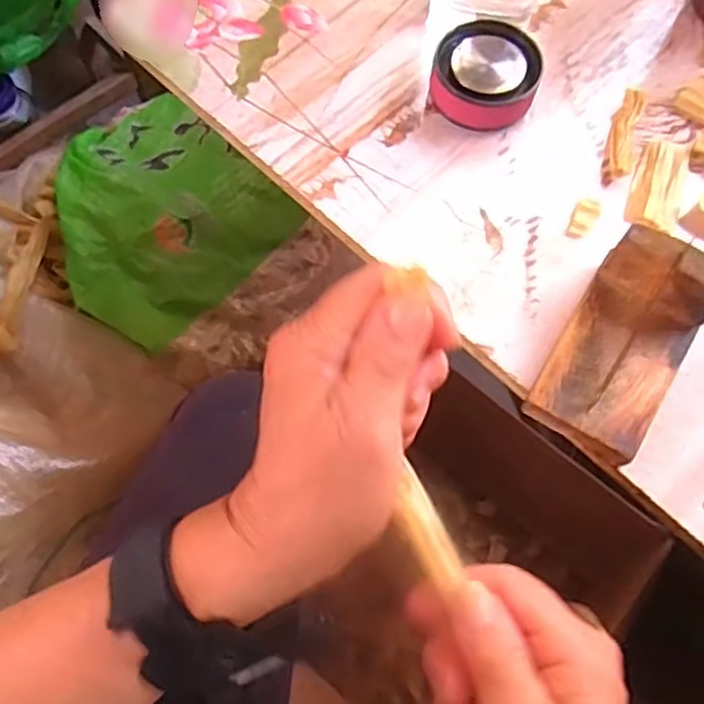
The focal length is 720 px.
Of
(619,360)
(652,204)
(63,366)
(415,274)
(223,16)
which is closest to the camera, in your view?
(415,274)

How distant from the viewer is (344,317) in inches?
9.78

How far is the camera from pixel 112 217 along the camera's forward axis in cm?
71.9

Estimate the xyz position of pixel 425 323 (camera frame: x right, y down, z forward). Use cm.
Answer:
(2.5, -1.0, 24.7)

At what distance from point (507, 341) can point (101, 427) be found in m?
0.474

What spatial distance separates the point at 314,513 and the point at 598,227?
0.285m

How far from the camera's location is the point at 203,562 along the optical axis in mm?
252

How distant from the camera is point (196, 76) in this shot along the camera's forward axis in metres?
0.474

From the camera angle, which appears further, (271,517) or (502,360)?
(502,360)

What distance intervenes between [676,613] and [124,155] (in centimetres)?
74.7

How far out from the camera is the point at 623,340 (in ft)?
1.292

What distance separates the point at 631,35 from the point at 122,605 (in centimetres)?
48.2

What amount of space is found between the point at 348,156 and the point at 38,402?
0.439 meters

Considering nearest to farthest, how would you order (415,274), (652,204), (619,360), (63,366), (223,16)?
(415,274) < (619,360) < (652,204) < (223,16) < (63,366)

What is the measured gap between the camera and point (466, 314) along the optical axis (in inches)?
16.50

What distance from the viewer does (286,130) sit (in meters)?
0.461

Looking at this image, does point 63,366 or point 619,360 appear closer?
point 619,360

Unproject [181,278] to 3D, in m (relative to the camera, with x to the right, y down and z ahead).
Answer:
(-0.175, -0.076, 0.732)

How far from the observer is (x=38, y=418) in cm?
69.2

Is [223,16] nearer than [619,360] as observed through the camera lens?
No

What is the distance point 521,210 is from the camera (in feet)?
1.454

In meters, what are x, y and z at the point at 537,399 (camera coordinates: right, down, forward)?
(0.098, 0.025, 0.381)

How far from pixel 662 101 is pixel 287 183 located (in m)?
0.256
